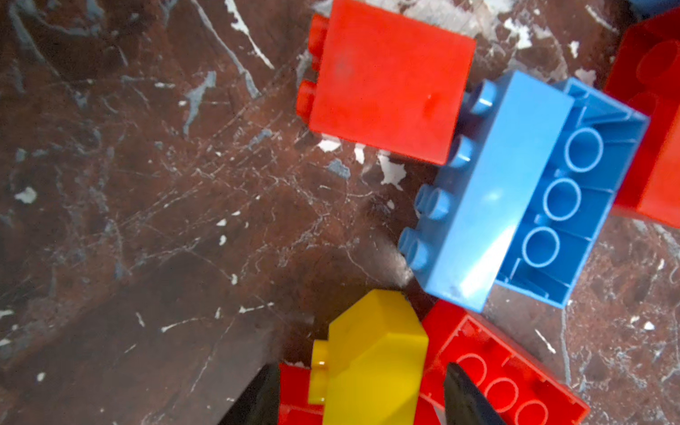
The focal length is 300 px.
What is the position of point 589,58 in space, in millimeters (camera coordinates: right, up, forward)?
(95, 55, 108)

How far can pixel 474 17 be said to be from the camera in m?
0.104

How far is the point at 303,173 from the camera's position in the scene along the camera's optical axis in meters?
0.112

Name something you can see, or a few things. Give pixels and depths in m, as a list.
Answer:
- yellow sloped lego (375, 347): 0.091 m

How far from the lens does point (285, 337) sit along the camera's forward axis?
0.402 ft

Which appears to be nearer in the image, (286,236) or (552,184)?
(552,184)

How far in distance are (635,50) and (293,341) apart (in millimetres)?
164

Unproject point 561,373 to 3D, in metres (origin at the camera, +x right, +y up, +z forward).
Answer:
(0.101, -0.068, 0.130)

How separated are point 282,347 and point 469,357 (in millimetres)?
71

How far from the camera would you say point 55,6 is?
3.98 inches

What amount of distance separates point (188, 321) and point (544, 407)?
0.137m

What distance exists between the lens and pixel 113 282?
0.384 feet

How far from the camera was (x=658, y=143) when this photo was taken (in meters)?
0.085

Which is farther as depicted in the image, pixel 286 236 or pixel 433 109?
pixel 286 236

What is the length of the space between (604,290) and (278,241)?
0.141 metres

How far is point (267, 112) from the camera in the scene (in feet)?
0.354

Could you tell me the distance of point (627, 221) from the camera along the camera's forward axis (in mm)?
119
